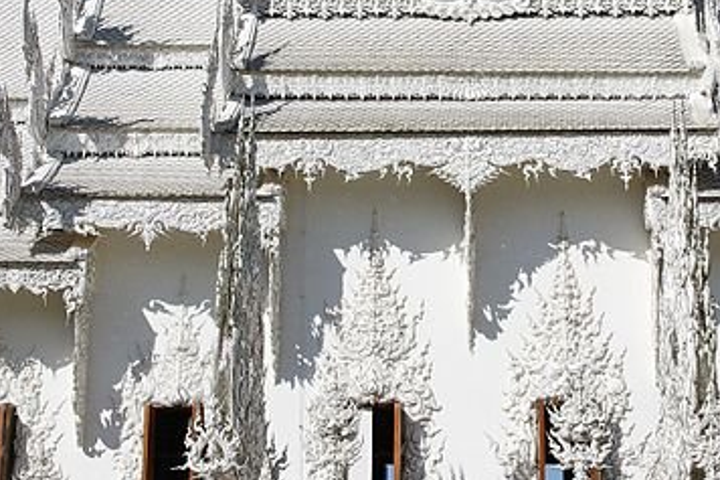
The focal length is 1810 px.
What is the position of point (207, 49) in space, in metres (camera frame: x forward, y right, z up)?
(20.14, -1.70, 2.11)

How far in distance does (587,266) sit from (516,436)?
1.91 meters

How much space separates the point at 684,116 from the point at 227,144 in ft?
15.1

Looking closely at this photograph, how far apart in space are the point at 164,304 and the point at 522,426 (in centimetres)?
393

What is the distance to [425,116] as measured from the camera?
18313mm

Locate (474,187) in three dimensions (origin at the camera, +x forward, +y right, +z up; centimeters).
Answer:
(1798, 114, 52)

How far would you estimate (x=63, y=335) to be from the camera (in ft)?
62.4

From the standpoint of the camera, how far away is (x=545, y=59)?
62.5ft

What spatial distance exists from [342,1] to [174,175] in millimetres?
2927

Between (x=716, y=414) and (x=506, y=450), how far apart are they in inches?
128

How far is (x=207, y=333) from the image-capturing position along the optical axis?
18722mm

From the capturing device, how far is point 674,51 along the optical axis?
1898cm

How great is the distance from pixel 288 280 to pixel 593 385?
326 cm

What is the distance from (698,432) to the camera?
15146 millimetres

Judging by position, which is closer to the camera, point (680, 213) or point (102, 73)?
point (680, 213)

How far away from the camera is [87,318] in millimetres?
18788

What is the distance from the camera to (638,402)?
18.2 metres

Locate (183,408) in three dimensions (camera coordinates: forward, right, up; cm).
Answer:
(1865, -180, -170)

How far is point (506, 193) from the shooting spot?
61.2ft
